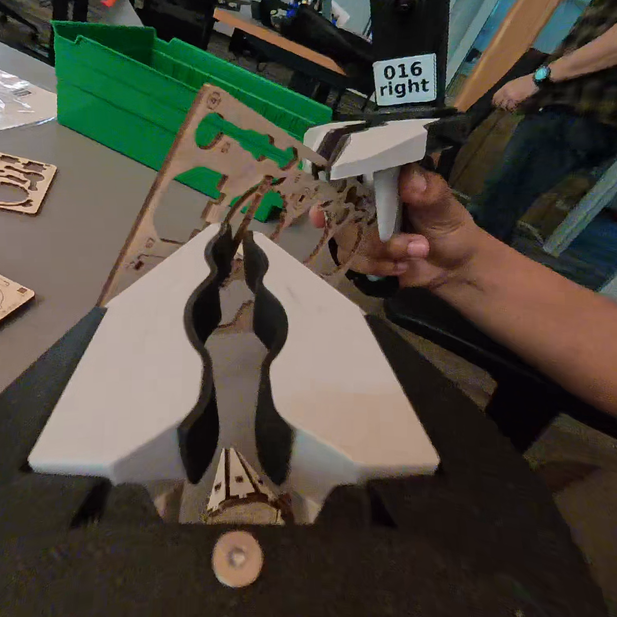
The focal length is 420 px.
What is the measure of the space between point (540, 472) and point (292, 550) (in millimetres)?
327

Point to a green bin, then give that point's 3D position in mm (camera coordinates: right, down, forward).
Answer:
(133,86), at (-177, -223, 381)

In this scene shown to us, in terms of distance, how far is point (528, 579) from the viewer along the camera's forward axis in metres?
0.060

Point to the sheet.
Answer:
(195, 171)

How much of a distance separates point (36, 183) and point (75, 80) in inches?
5.71

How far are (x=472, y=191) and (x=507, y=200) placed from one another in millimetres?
2251

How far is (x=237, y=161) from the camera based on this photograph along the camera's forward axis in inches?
5.36

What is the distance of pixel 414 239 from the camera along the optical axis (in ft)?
0.888

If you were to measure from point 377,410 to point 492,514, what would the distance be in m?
0.021

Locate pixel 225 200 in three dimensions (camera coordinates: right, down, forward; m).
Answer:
(-0.030, -0.038, 0.140)

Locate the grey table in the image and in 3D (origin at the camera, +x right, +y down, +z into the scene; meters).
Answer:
(78, 229), at (-0.185, -0.064, 0.308)

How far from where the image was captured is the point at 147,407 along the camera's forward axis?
0.233ft

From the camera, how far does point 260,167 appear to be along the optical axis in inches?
5.63

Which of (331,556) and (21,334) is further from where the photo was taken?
(21,334)

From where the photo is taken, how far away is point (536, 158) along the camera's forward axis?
1.537 meters

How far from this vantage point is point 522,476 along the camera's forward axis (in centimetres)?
7.2

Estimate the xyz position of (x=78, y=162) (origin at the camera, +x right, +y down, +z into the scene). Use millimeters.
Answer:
(-233, -148, 383)

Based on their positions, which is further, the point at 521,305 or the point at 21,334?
the point at 521,305

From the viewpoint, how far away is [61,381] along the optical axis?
73mm
